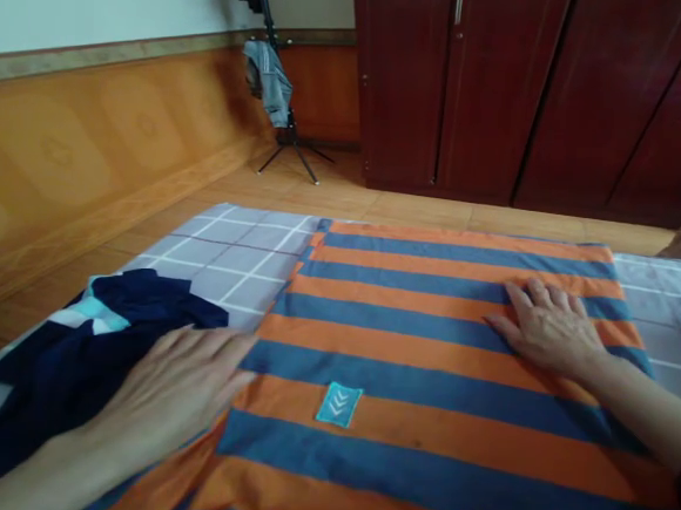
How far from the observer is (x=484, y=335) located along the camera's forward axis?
1.348ft

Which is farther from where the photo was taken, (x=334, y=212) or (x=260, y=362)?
(x=334, y=212)

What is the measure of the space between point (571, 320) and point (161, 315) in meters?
0.44

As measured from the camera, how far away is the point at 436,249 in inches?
21.11

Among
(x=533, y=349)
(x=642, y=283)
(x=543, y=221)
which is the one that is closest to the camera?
(x=533, y=349)

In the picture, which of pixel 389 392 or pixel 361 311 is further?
pixel 361 311

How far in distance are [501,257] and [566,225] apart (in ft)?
4.49

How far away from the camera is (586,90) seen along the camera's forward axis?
43.08 inches

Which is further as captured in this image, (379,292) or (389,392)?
(379,292)

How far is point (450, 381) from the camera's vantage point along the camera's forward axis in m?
0.38

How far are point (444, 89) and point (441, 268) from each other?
1.17 metres

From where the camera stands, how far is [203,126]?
1.83 m

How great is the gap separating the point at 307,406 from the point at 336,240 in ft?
0.92

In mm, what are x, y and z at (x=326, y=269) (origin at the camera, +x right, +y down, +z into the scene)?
(-17, 22, 530)

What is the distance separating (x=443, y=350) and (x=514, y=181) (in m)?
1.48

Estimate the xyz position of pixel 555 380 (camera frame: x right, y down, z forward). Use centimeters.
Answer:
(19.8, 14.8, 36.0)

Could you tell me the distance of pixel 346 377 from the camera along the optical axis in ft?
1.32

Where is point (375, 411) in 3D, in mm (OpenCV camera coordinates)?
(34, 177, 375)

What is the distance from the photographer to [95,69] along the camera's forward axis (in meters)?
1.31

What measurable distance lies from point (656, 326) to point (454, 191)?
1454 millimetres

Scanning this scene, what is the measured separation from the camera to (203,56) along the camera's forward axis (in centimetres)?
164.1

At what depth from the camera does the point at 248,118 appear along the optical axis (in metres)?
2.05

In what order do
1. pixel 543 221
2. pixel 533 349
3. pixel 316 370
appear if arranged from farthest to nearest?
pixel 543 221 > pixel 316 370 > pixel 533 349
